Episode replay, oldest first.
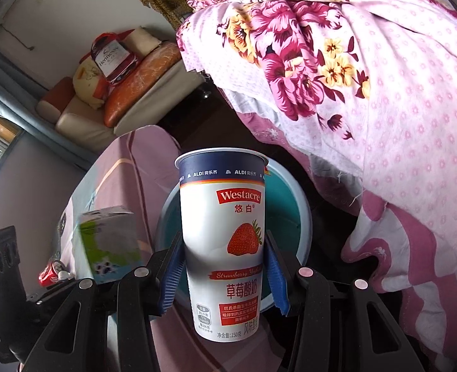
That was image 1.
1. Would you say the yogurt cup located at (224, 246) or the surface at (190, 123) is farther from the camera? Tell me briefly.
The surface at (190, 123), I'd say.
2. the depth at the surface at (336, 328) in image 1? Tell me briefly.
Approximately 5.5 cm.
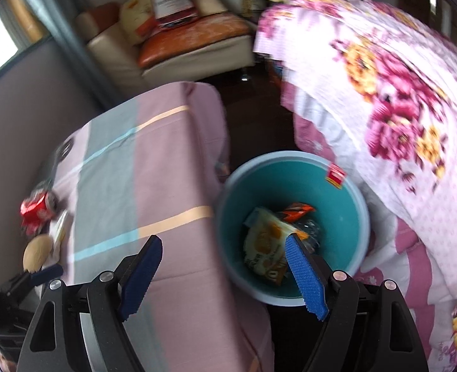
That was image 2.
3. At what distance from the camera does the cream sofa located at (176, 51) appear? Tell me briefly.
I'd say 82.2 cm.
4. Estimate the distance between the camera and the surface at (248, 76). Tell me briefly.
Close to 116.9 cm.
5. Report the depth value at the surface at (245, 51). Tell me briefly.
Its depth is about 91.8 cm.
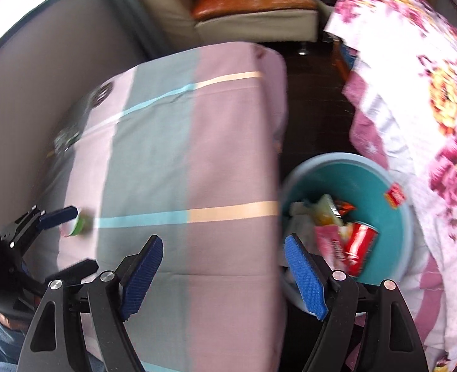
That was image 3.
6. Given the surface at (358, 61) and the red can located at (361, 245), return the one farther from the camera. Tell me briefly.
Looks like the surface at (358, 61).
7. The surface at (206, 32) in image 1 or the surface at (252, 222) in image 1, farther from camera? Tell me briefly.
The farther one is the surface at (206, 32) in image 1.
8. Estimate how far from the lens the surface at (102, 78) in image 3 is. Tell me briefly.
Close to 64.5 cm.
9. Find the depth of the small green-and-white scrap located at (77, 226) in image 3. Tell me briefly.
Maybe 23.2 cm.
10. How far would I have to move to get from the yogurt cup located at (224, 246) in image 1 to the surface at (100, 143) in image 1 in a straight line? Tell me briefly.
123.8 cm
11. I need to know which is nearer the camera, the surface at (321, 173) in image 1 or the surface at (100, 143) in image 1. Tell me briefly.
The surface at (321, 173) in image 1, it seems.
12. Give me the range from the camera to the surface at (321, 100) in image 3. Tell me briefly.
Estimated at 81.6 cm.
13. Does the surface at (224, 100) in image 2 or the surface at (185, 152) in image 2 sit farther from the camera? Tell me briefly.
the surface at (224, 100) in image 2
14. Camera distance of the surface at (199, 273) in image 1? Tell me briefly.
The surface at (199, 273) in image 1 sits about 9.5 cm away.
